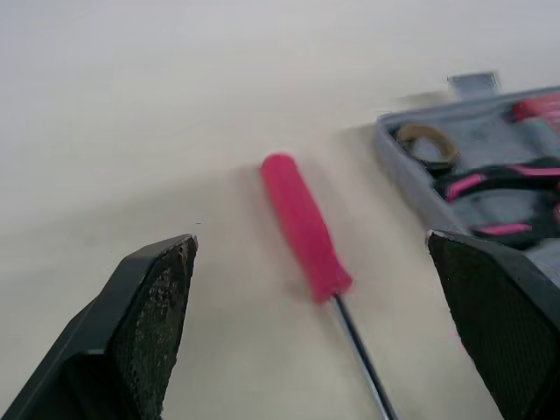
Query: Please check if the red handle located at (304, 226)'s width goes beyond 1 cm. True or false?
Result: True.
